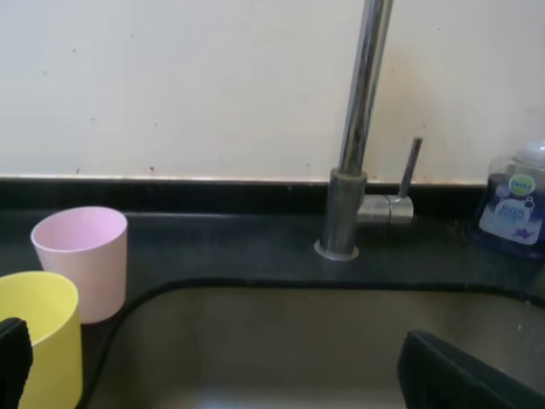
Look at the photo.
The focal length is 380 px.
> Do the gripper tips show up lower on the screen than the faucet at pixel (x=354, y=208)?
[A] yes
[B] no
A
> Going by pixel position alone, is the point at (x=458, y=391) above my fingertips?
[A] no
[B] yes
A
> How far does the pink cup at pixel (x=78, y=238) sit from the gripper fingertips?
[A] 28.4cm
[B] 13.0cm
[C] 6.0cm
A
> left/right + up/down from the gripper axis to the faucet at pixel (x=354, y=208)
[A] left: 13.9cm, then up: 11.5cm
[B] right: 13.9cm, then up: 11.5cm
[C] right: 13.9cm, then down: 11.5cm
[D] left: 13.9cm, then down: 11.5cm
C
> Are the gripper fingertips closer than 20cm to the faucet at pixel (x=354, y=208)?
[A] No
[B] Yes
A
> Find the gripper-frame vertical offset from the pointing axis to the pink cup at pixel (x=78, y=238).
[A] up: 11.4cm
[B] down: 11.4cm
B
